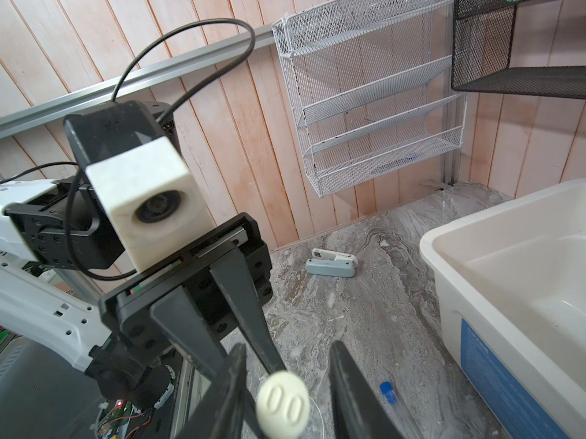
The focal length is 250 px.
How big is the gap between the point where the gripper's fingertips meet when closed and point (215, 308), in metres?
0.090

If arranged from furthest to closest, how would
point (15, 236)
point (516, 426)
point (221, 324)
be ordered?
point (516, 426) > point (15, 236) > point (221, 324)

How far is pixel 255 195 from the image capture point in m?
0.641

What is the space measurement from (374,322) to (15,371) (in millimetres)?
797

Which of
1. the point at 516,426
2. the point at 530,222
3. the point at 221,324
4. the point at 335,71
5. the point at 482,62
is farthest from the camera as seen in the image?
the point at 335,71

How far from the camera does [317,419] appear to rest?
33.4 cm

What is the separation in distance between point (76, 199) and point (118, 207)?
6.68 inches

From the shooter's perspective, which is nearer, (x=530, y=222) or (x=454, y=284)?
(x=454, y=284)

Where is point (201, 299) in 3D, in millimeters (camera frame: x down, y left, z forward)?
(47, 57, 153)

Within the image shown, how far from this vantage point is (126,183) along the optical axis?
0.083m

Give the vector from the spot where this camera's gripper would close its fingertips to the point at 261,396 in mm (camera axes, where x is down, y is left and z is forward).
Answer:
(-1, 6, -24)

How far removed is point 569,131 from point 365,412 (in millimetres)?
613

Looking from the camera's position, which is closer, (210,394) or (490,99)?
(210,394)

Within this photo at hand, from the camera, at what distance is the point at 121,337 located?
0.451 ft

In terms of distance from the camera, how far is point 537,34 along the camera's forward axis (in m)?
0.428

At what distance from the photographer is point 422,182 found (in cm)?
71.4

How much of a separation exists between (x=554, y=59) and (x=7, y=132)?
3.225ft

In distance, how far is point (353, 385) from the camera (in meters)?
0.070

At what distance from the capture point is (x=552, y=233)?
0.319 meters

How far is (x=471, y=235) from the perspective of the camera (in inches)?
11.82

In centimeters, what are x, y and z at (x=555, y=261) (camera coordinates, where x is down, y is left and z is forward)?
(5.2, -34.9, 33.8)

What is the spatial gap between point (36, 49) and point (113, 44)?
128 millimetres

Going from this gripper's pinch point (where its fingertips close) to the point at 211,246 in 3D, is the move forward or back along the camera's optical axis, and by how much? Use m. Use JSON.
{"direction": "forward", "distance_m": 0.062}

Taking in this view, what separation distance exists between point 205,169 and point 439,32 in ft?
1.944

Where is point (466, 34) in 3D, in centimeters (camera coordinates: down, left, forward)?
(-28.8, -28.7, 41.0)

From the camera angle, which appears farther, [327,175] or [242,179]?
[242,179]

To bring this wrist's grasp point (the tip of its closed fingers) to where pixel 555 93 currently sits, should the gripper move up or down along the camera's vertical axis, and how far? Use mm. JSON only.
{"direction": "up", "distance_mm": 191}
